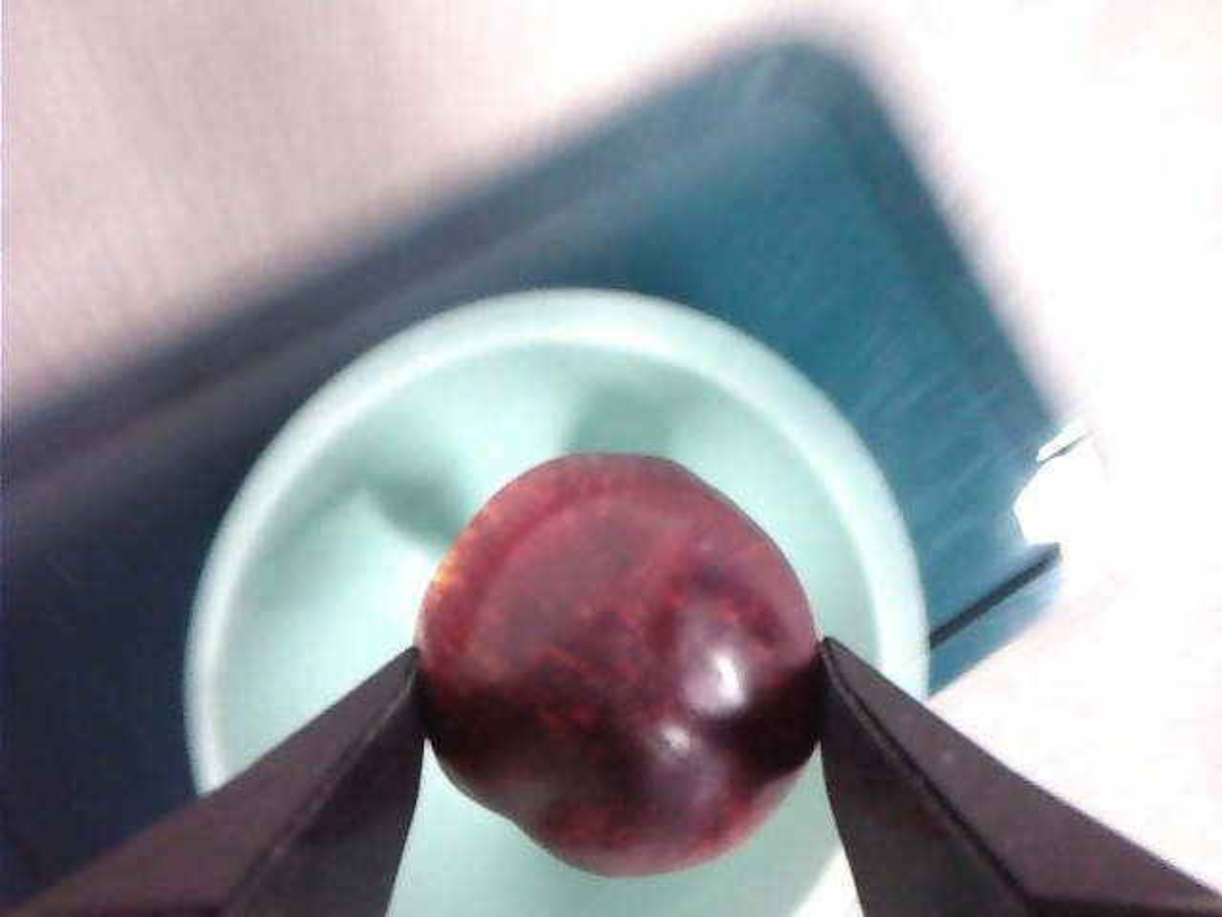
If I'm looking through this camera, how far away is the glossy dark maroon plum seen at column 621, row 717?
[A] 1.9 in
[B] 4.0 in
[B]
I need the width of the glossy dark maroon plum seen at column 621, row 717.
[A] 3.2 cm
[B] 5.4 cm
[B]
